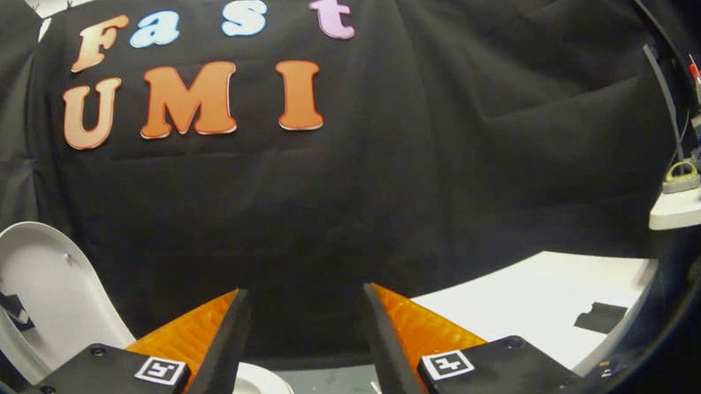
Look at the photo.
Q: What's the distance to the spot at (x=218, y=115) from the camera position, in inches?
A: 41.0in
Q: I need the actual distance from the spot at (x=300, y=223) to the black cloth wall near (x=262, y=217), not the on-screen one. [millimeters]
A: 162mm
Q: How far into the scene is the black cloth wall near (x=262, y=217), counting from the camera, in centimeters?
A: 113.5cm
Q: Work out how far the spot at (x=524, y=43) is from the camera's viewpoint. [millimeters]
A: 805mm
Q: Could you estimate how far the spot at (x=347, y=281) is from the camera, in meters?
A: 1.266m
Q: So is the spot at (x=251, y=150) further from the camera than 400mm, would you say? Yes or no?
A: yes
